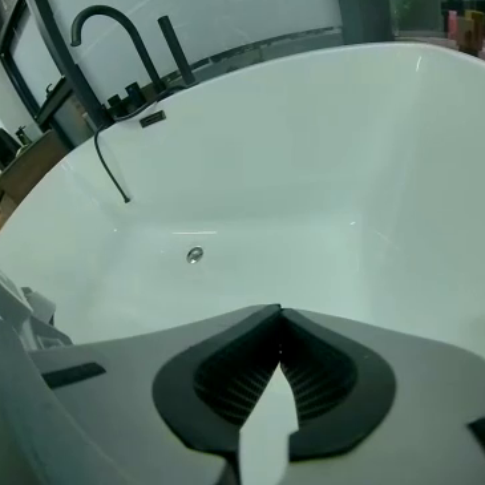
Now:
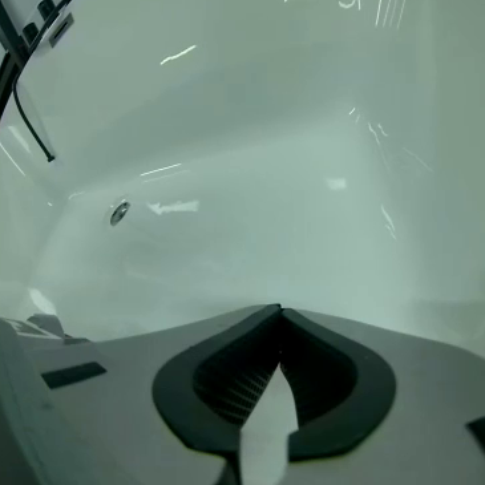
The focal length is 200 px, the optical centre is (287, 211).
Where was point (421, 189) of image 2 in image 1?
[391, 277]
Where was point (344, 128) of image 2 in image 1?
[357, 224]
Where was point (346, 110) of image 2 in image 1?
[359, 214]
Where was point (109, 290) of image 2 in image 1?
[191, 312]
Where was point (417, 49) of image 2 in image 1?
[402, 199]
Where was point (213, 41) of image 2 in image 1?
[280, 168]
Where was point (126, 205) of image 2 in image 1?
[199, 250]
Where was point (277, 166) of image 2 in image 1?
[313, 245]
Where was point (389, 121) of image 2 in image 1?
[382, 232]
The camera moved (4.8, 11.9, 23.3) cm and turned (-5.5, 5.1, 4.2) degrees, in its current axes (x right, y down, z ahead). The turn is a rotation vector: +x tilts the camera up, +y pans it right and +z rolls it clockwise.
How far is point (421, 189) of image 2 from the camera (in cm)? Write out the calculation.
In image 1: (391, 277)
Lens distortion: too large to triangulate
Depth ≈ 21.1 cm
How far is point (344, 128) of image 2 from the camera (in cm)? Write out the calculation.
In image 1: (357, 224)
Lens distortion: too large to triangulate
Depth ≈ 33.4 cm
